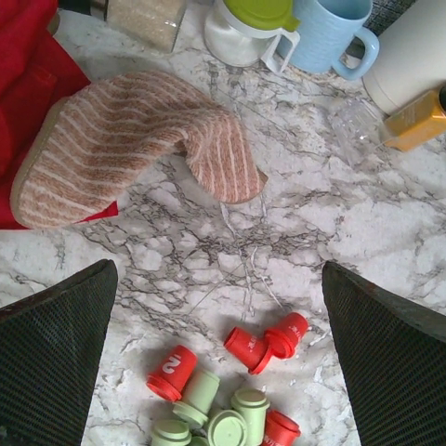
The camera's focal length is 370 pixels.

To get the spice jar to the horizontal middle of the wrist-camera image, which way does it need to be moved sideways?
left
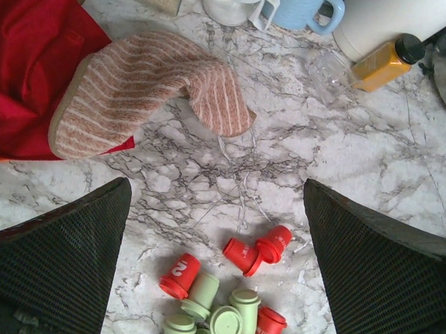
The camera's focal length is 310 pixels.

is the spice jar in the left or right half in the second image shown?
right
